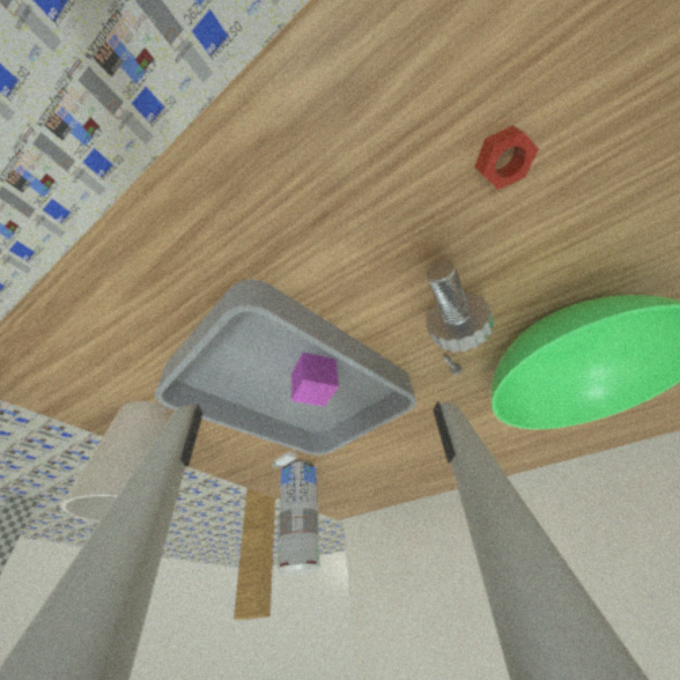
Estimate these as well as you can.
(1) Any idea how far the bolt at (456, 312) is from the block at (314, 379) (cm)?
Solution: Roughly 12.6cm
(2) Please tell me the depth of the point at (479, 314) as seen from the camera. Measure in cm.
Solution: Roughly 24.5cm
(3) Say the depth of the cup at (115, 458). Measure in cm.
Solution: Roughly 28.6cm
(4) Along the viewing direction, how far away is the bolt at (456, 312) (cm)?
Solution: Roughly 24.0cm
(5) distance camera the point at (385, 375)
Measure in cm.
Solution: Roughly 30.1cm
